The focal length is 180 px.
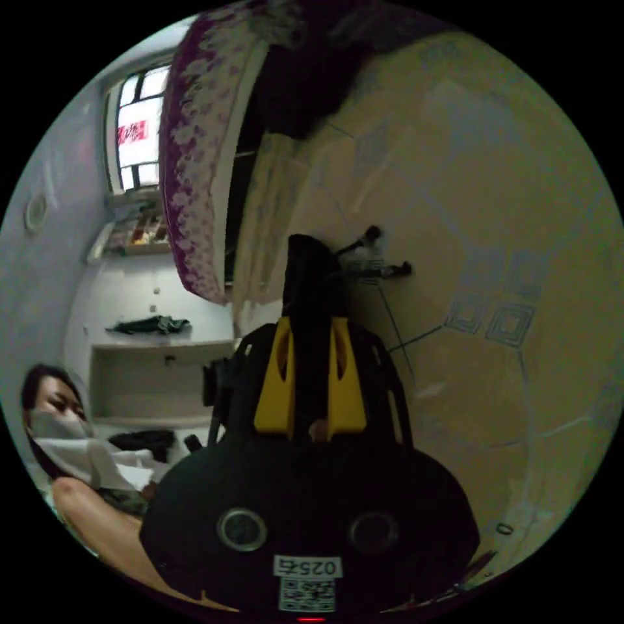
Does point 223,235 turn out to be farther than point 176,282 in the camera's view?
No

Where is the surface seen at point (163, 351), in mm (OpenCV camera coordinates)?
(-1991, 421, 1916)

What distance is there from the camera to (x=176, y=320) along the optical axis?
2047 millimetres

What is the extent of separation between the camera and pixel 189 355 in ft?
6.995

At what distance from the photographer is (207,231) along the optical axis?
92.6cm

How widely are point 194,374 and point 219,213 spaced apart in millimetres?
2194

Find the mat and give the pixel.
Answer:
(520, 195)

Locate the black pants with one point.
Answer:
(309, 273)

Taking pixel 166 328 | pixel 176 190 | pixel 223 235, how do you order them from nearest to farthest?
pixel 176 190, pixel 223 235, pixel 166 328

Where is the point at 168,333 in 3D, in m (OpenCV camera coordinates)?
(-1.925, 0.182, 1.958)

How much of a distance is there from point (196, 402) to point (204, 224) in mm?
2164

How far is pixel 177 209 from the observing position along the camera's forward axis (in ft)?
2.435

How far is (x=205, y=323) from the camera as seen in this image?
2.244m

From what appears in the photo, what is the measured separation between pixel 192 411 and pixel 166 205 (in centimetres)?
230.6

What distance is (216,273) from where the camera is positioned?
1.269 meters

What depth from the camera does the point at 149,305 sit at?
1.970 metres

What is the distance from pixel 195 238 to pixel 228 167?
1.680ft

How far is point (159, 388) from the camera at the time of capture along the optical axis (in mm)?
1826

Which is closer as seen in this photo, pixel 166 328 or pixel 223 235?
pixel 223 235
